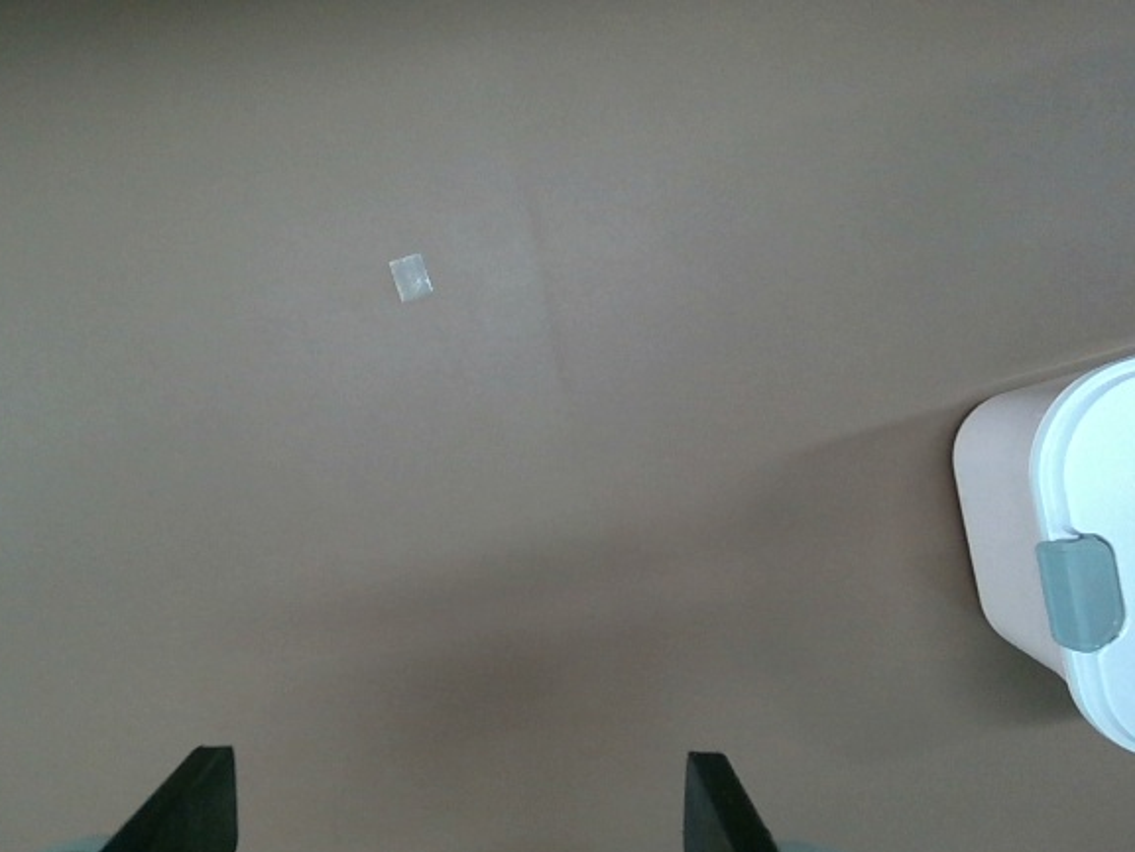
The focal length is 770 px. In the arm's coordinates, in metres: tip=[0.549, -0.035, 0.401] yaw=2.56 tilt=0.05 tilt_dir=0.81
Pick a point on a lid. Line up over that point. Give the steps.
Lid: pixel (1084, 443)
Going straight down, the gripper lands at: (502, 491)
Offset right in the picture ≈ 0.328 m
Offset up in the picture ≈ 0.041 m
Picture right, in the arm's axes = (cos(yaw), sin(yaw)) = (cos(2.56), sin(2.56)) = (-0.836, 0.549)
Picture up, in the arm's axes = (-sin(yaw), cos(yaw)) = (-0.549, -0.836)
Move = offset right × picture right + offset up × picture up = 0.328 × (-0.836, 0.549) + 0.041 × (-0.549, -0.836) = (-0.297, 0.146) m
Goal = tip + move = (0.549, -0.035) + (-0.297, 0.146) = (0.252, 0.111) m
Length of the move = √((-0.297)² + 0.146²) = 0.331 m
Lined up before the move (within 0.02 m)? 0.331 ≥ 0.02, so no
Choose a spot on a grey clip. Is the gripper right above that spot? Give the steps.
Grey clip: pixel (1076, 569)
Going straight down, the gripper lands at: (502, 491)
Offset right in the picture ≈ 0.322 m
Offset up in the picture ≈ -0.029 m
Picture right, in the arm's axes = (cos(yaw), sin(yaw)) = (cos(2.56), sin(2.56)) = (-0.836, 0.549)
Picture up, in the arm's axes = (-sin(yaw), cos(yaw)) = (-0.549, -0.836)
Move = offset right × picture right + offset up × picture up = 0.322 × (-0.836, 0.549) + (-0.029) × (-0.549, -0.836) = (-0.253, 0.201) m
Goal = tip + move = (0.549, -0.035) + (-0.253, 0.201) = (0.296, 0.166) m
Length of the move = √((-0.253)² + 0.201²) = 0.323 m
Lined up (within 0.02 m)? 0.323 ≥ 0.02, so no
